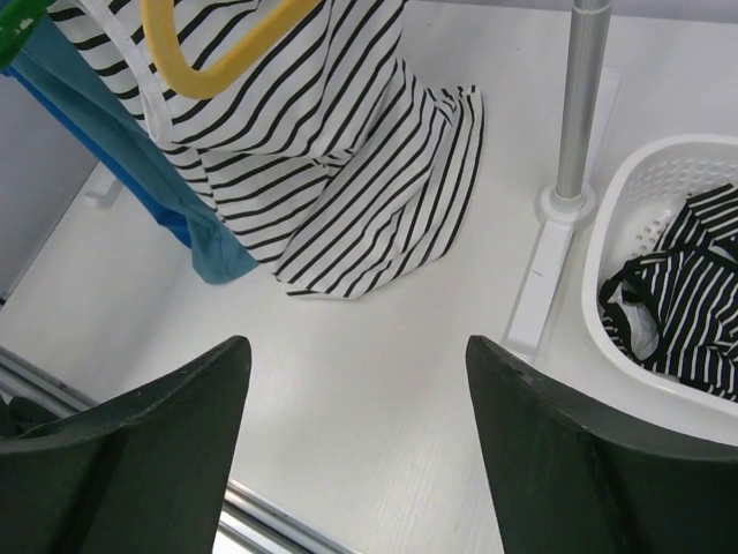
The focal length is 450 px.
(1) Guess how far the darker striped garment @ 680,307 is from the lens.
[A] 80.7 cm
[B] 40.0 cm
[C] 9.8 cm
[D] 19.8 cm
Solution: B
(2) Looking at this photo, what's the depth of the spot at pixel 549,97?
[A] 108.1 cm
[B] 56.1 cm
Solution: B
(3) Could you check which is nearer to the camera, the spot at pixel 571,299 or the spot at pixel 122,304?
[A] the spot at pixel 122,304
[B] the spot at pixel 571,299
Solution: B
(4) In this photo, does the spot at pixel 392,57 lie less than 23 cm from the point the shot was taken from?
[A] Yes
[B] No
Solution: B
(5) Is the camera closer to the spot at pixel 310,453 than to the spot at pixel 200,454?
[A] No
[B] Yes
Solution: A
